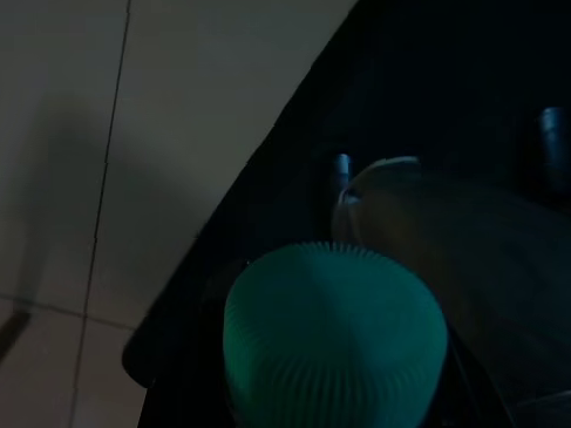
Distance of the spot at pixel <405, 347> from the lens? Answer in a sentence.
From where the picture was taken, the spot at pixel <405, 347> is about 2.6 inches away.
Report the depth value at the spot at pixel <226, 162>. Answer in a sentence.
The depth of the spot at pixel <226, 162> is 25.1 inches.
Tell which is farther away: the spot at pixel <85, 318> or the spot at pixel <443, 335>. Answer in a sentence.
In terms of distance to the camera, between the spot at pixel <85, 318> and the spot at pixel <443, 335> the larger belongs to the spot at pixel <85, 318>.
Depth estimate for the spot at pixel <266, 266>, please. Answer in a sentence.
The camera sees the spot at pixel <266, 266> at a depth of 2.9 inches.
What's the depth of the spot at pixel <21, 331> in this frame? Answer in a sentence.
The range from the camera to the spot at pixel <21, 331> is 27.9 inches.
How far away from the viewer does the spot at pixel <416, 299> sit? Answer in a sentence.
From the viewpoint of this photo, the spot at pixel <416, 299> is 2.8 inches away.
